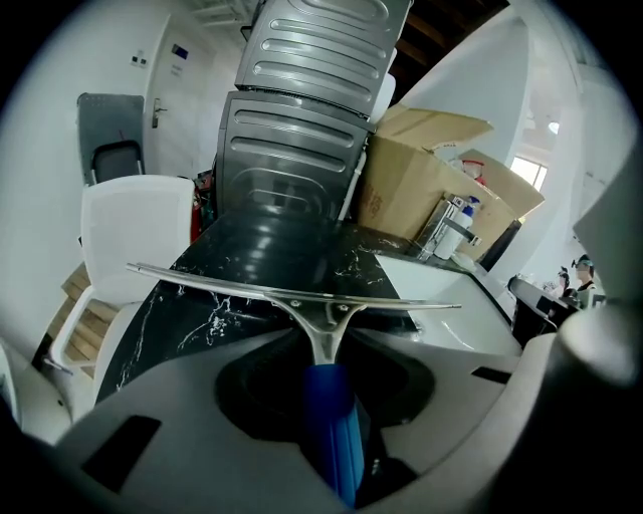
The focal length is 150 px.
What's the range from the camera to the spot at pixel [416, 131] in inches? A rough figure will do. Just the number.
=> 14
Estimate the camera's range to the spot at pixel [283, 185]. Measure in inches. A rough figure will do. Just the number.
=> 21
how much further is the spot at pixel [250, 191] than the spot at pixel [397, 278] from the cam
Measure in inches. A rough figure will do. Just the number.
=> 12
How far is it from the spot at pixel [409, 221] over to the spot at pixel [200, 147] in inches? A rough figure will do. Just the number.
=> 123
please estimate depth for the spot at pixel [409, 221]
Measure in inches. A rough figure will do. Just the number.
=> 16
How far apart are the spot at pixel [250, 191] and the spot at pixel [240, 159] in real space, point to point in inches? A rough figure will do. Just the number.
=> 5
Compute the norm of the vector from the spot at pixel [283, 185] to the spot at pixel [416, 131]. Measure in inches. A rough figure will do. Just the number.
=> 20
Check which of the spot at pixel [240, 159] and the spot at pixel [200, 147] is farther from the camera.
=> spot at pixel [200, 147]
